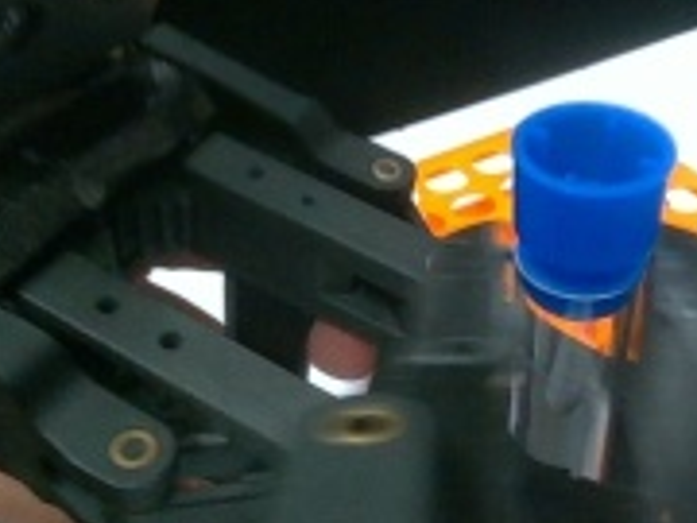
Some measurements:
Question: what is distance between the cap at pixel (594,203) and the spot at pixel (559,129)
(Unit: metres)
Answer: About 0.010 metres

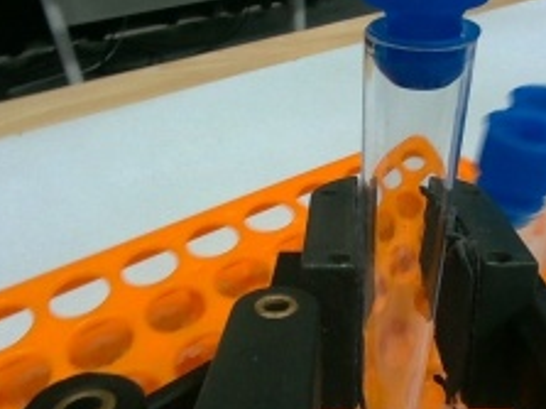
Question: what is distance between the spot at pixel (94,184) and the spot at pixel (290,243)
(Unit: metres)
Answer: About 0.159 metres

